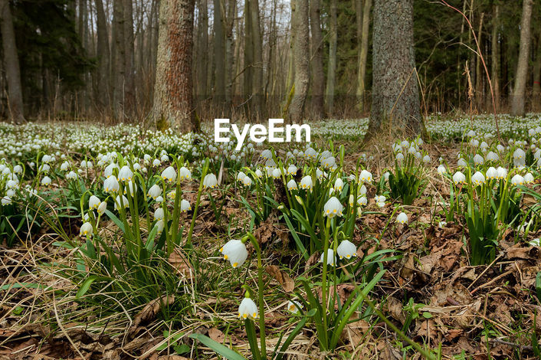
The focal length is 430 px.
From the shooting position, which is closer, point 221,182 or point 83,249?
point 83,249

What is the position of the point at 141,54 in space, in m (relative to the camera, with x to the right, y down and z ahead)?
(-6.05, -6.10, 21.42)

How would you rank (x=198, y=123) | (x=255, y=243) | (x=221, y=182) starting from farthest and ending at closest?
(x=198, y=123) → (x=221, y=182) → (x=255, y=243)

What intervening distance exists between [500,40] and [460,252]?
19.9 meters

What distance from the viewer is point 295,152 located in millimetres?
3859

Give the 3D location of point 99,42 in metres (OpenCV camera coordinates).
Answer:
(-8.05, -6.70, 21.67)

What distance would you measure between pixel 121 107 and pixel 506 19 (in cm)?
1285

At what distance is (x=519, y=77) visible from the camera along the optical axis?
1073 centimetres

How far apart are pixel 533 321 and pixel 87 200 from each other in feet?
9.57

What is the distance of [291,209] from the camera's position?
251 cm

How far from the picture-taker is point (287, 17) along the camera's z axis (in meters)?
33.9

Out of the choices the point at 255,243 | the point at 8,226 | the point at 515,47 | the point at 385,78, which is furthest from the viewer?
the point at 515,47

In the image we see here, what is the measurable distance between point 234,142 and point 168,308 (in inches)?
117

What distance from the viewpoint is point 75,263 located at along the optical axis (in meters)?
2.72

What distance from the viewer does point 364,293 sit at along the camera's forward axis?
177 cm

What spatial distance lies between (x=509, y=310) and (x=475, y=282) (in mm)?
249

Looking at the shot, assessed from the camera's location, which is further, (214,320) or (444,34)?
(444,34)

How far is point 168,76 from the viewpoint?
295 inches

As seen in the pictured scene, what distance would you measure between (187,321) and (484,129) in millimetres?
6384

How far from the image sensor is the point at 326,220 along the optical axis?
7.72 ft

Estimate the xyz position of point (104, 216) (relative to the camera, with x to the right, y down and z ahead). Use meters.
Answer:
(-1.15, 0.24, 3.37)

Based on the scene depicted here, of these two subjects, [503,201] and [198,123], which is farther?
[198,123]

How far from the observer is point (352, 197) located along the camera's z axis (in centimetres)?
264
